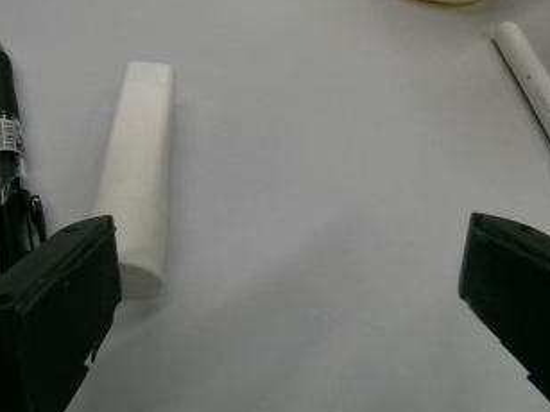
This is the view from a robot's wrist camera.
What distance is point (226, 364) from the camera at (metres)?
0.114 m or so.
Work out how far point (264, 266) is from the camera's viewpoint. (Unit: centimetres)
13.4 cm from the camera.
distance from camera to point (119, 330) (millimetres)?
114 mm.
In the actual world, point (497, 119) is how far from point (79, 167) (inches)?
Around 7.7 in, point to point.
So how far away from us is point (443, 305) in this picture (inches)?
Roughly 5.4 in from the viewpoint.
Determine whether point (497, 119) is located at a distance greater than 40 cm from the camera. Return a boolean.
False
